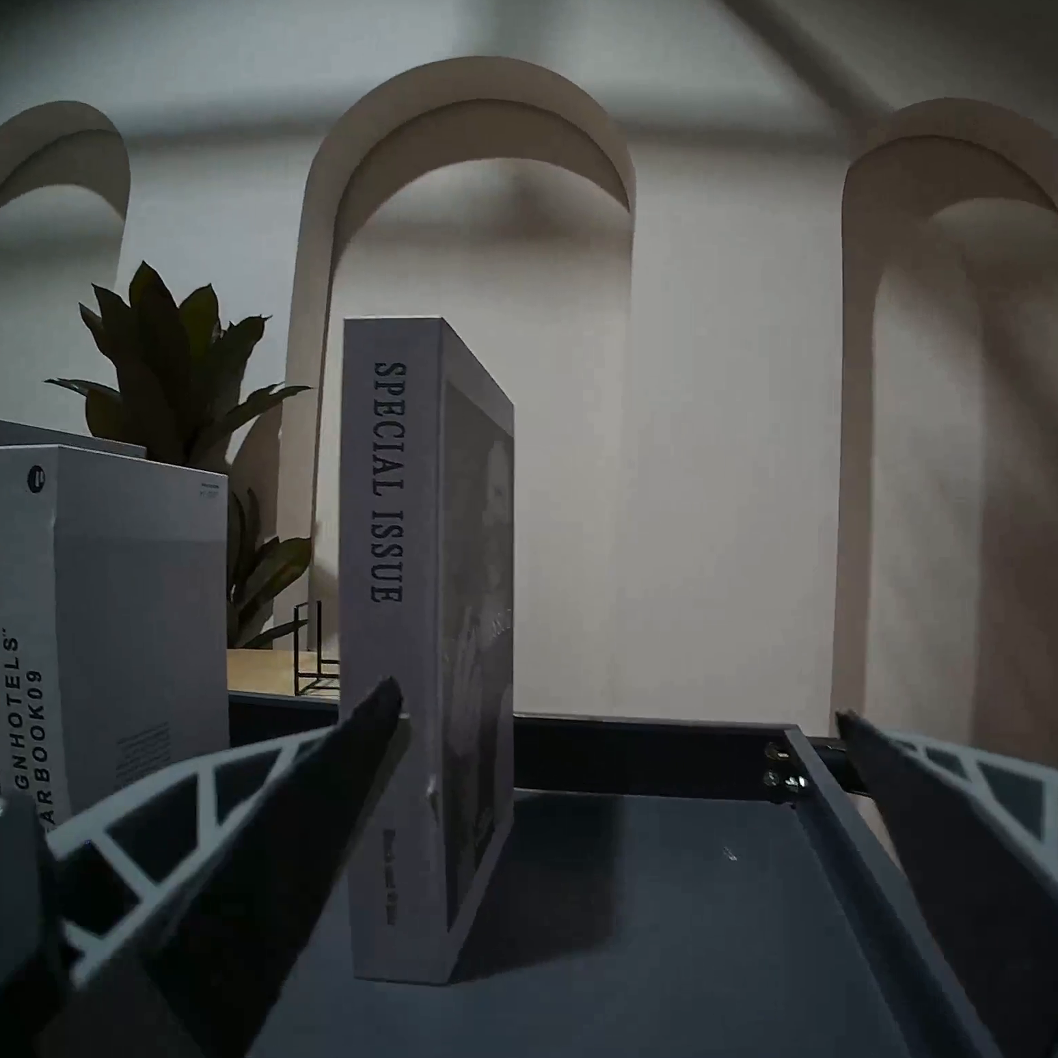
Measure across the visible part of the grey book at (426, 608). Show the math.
Physical size ≈ 26.4 cm
Endpoints: (426, 318), (426, 981)
Size in pixels = 981 - 318 = 663 px
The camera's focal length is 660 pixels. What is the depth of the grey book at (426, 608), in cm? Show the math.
Distance = focal length * physical size / size in pixels = 660 * 26.4 / 663 = 26.3 cm
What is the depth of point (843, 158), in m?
1.53
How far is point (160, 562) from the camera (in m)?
0.35
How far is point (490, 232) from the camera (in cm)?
169.1
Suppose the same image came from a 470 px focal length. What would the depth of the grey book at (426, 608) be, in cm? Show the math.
Distance = focal length * physical size / size in pixels = 470 * 26.4 / 663 = 18.7 cm
